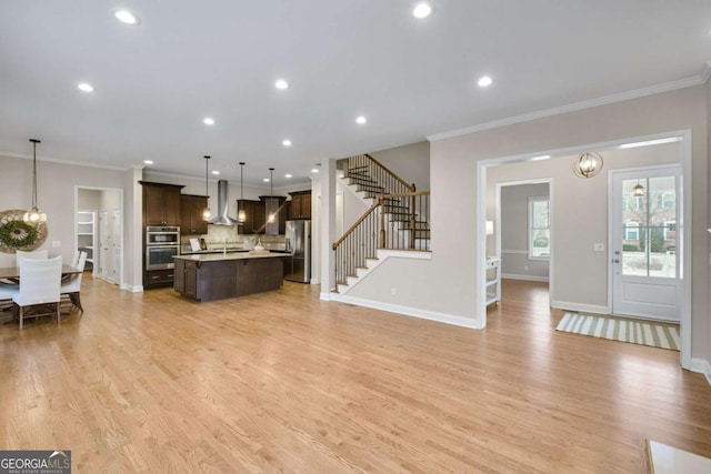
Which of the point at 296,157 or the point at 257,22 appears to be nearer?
the point at 257,22

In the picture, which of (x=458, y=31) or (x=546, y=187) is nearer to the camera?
(x=458, y=31)

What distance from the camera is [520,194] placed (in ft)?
30.8

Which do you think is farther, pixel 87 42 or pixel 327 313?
pixel 327 313

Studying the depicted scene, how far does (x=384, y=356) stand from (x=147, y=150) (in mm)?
5733

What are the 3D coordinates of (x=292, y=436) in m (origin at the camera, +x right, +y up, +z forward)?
(-0.43, -1.37, 2.19)

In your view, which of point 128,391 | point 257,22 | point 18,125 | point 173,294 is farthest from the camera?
point 173,294

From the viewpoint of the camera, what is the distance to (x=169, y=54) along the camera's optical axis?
2.75m

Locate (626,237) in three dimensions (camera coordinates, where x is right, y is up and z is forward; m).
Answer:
(4.40, 0.00, 5.19)

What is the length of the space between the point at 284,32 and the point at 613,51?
2.72 metres

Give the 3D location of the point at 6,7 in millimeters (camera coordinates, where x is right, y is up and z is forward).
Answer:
(-2355, 1550, 2152)

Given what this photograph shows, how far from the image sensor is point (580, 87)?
11.0 feet

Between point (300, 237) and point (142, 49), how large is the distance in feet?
20.9

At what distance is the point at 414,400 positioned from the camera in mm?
2666

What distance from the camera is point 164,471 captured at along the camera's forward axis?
186 cm

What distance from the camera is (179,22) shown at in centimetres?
232

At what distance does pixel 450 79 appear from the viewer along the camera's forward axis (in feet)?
10.5

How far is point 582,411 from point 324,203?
204 inches

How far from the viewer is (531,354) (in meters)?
3.66

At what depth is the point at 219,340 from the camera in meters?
4.14

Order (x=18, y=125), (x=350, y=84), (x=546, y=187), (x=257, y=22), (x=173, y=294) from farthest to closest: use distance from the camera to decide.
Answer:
(x=546, y=187) > (x=173, y=294) > (x=18, y=125) > (x=350, y=84) > (x=257, y=22)

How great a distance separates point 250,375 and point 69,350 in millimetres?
2413

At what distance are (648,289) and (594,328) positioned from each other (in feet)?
4.28
